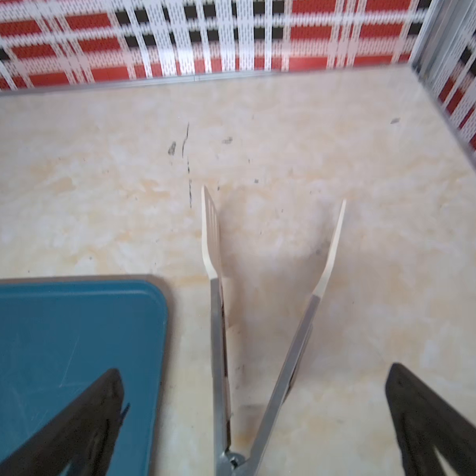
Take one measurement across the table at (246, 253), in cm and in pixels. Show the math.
Real size: about 46.6 cm
Opposite edges: (246, 73), (246, 452)
Size in the image = 452 - 73 = 379 px
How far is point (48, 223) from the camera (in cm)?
30.9
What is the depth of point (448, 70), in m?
0.437
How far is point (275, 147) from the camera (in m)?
0.354
